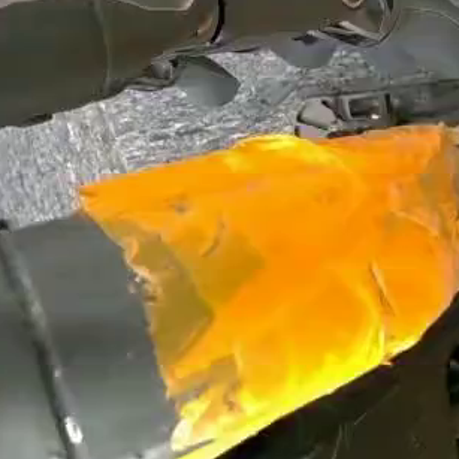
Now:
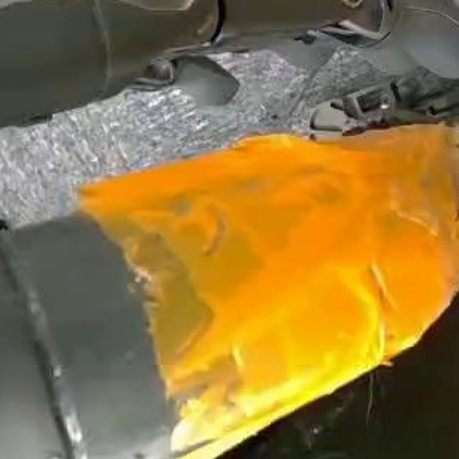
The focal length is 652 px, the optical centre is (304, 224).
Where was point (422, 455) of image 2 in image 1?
out of view
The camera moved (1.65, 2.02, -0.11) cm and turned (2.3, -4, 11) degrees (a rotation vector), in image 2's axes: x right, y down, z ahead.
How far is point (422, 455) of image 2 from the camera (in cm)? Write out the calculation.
In image 1: out of view, so can't triangulate
Depth by eye ≈ 20.4 cm
